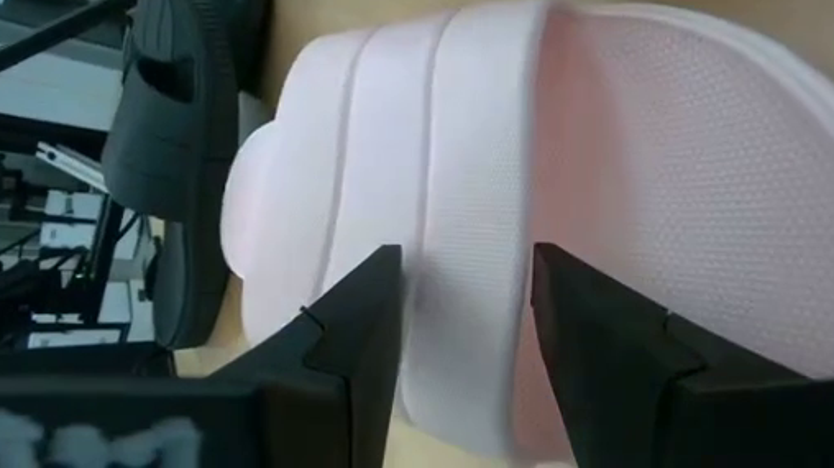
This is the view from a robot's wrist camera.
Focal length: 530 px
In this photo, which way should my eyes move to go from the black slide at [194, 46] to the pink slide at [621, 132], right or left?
right

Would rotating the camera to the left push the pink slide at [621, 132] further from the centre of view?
yes

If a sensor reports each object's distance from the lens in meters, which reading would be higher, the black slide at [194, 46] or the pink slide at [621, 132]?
the black slide

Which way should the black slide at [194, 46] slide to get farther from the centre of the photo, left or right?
left

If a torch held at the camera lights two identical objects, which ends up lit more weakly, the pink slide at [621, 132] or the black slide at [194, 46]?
the black slide

